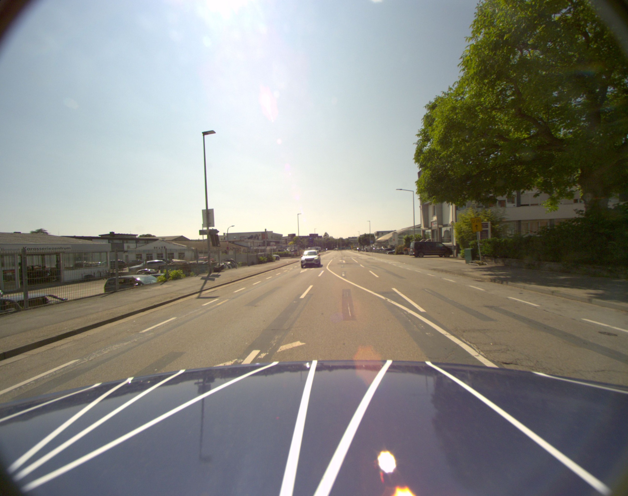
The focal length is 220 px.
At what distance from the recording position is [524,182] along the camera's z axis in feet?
34.4

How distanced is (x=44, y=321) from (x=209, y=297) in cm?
409

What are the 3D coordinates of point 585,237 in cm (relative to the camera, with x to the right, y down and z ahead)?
(1047, -48, 855)

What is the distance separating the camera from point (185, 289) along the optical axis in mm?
9676

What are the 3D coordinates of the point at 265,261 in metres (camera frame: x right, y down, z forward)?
(-5.80, 1.30, 25.94)

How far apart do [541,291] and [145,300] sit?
13514 mm

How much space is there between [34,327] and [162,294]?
12.0 feet

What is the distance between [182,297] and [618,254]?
1561cm

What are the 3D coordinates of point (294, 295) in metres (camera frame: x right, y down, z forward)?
(-0.74, 1.62, 7.90)

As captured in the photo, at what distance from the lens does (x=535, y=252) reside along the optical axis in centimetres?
1039

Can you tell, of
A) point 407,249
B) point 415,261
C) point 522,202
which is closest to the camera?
point 415,261

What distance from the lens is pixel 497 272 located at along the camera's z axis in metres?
11.5

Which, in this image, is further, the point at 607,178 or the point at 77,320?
the point at 607,178

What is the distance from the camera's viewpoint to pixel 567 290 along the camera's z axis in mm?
7131

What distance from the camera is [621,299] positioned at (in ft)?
19.3

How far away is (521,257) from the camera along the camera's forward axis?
11.4 meters

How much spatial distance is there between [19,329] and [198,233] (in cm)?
1000

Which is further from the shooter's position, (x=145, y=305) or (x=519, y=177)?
(x=519, y=177)

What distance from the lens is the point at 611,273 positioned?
7542 millimetres

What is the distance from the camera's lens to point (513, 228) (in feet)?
77.6

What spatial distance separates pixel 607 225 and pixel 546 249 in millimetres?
2263

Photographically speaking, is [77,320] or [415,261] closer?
[77,320]

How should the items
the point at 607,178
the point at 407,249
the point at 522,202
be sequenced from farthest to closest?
the point at 407,249 > the point at 522,202 > the point at 607,178
